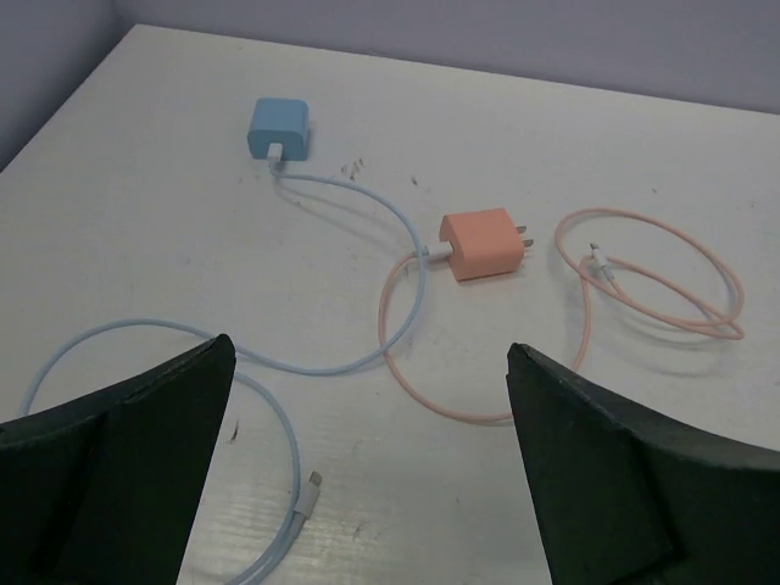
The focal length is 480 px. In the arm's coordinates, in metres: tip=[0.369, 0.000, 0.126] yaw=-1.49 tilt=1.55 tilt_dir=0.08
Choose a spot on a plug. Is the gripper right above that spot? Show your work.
Plug: pixel (485, 240)
Spot straight below the gripper: (357, 469)
Gap right in the picture ~ 0.072 m
Gap up in the picture ~ 0.135 m
Picture right, in the arm's axes = (cos(yaw), sin(yaw)) = (cos(-1.49), sin(-1.49)) = (0.081, -0.997)
Picture up, in the arm's axes = (-sin(yaw), cos(yaw)) = (0.997, 0.081)
Move = gap right * picture right + gap up * picture up = 0.072 * (0.081, -0.997) + 0.135 * (0.997, 0.081) = (0.140, -0.061) m
Target = tip + move = (0.369, 0.000) + (0.140, -0.061) = (0.509, -0.061) m
Distance to move = sqrt(0.140**2 + (-0.061)**2) = 0.153 m
Lined up (within 0.02 m)? 0.153 >= 0.02, so no
